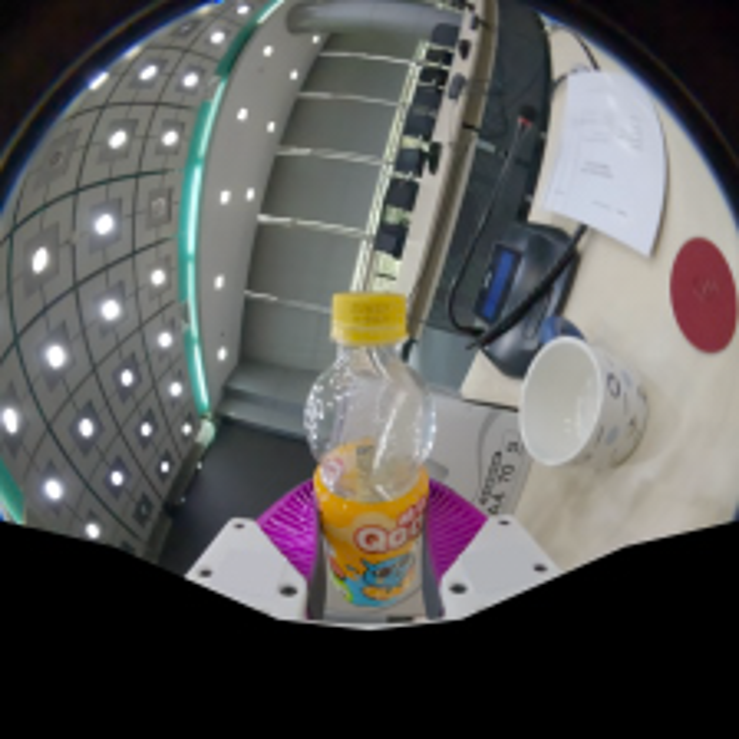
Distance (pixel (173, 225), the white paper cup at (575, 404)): 329cm
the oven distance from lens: no oven in this image
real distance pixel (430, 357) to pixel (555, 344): 342cm
